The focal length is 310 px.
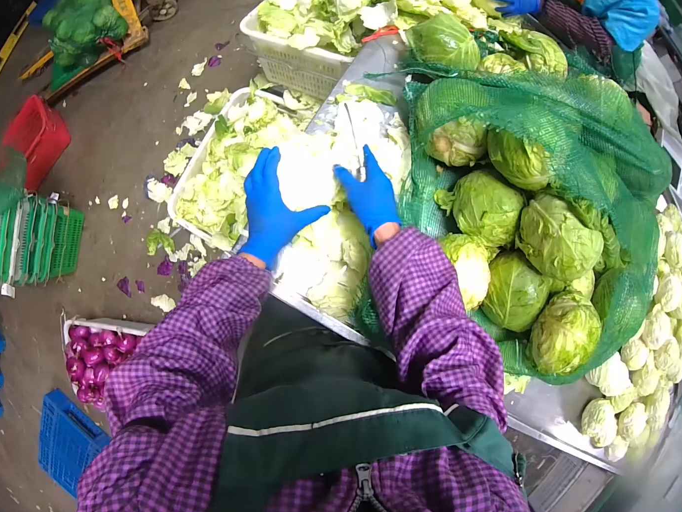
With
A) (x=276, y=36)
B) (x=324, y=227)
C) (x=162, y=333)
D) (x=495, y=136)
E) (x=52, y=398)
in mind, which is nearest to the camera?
(x=162, y=333)

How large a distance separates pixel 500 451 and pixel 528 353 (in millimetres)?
343

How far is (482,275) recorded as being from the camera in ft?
1.51

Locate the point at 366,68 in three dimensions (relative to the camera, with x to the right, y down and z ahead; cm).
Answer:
(7.0, -40.7, 57.5)

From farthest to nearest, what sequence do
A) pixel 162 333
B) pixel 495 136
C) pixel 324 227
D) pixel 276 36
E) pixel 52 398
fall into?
pixel 52 398 > pixel 276 36 > pixel 324 227 > pixel 495 136 > pixel 162 333

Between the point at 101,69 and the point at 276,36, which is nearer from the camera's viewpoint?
the point at 276,36

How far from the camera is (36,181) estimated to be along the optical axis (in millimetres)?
1134

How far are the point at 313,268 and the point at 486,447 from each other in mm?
424

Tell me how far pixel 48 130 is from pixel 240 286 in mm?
1642

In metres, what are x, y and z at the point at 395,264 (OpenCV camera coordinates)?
(0.068, 0.010, 0.376)

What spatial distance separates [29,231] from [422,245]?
149.7 centimetres

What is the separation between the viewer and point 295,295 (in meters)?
0.55

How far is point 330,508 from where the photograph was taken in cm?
13.6

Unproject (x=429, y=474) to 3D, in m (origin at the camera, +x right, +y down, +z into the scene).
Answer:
(0.071, 0.155, 0.172)

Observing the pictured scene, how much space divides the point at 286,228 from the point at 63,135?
5.502ft

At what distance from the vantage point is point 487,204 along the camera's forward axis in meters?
0.46

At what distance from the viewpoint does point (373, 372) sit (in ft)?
1.29

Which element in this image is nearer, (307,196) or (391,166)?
(307,196)

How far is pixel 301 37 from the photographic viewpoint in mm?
654

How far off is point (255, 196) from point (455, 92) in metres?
0.38

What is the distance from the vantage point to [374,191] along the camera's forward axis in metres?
0.44

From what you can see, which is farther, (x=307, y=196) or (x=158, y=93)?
(x=158, y=93)

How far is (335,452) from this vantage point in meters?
0.18
